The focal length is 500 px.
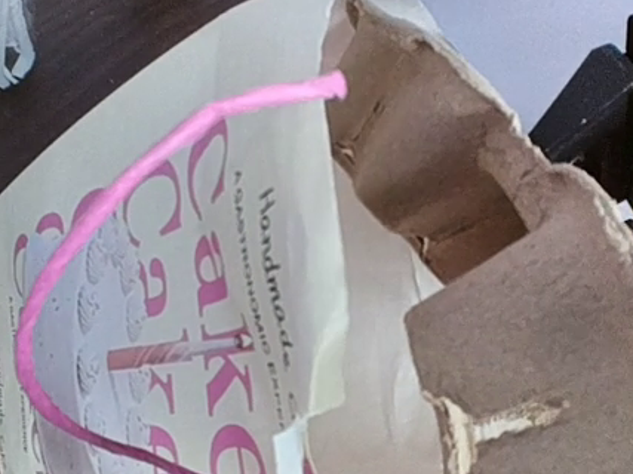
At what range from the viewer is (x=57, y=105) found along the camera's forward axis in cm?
37.8

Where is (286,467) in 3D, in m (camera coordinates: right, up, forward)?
(-0.005, -0.039, 0.078)

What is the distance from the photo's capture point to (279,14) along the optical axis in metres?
0.12

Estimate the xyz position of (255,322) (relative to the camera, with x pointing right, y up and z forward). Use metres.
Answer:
(-0.013, -0.018, 0.105)

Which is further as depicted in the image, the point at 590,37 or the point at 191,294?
the point at 590,37

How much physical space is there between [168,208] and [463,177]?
7.7 cm

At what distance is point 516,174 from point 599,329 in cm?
4.0

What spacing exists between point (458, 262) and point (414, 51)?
60 mm

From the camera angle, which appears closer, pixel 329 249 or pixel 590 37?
pixel 329 249

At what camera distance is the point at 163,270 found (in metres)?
0.13

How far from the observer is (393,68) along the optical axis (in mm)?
126

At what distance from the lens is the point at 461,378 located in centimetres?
8.4

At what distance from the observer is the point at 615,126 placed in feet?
0.42

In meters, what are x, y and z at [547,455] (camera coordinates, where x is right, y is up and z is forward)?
(0.037, -0.034, 0.068)

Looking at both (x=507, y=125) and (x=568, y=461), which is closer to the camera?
(x=568, y=461)

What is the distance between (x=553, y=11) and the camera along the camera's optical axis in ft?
1.73

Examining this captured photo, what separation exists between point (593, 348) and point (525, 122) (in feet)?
2.15

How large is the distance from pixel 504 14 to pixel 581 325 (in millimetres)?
616

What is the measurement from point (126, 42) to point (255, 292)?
1.364 feet

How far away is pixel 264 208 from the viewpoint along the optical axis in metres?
0.10

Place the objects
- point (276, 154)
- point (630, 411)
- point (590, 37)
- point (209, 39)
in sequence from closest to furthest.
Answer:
point (630, 411) → point (276, 154) → point (209, 39) → point (590, 37)

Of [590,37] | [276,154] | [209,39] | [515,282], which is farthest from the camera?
[590,37]

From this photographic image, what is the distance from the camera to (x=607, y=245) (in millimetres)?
67
